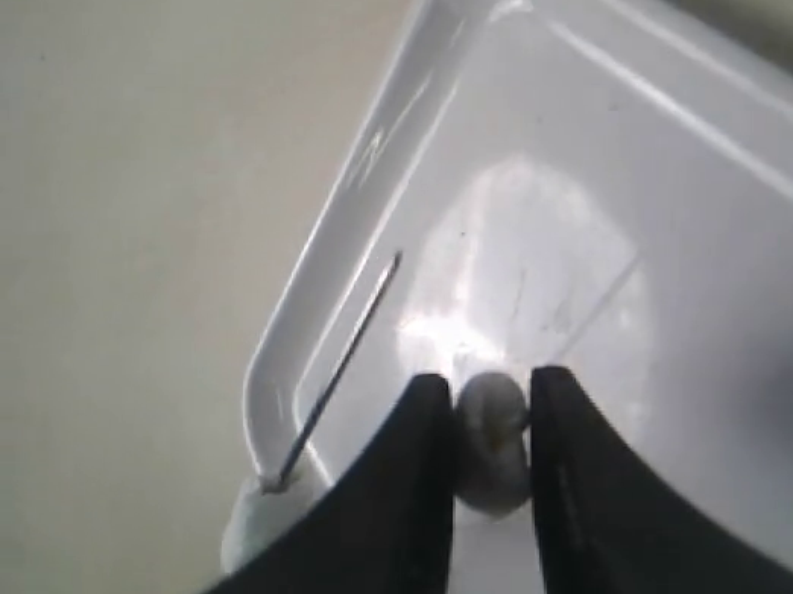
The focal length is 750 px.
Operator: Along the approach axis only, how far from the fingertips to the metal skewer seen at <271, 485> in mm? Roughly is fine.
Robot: About 108 millimeters.
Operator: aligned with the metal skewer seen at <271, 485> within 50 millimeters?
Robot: No.
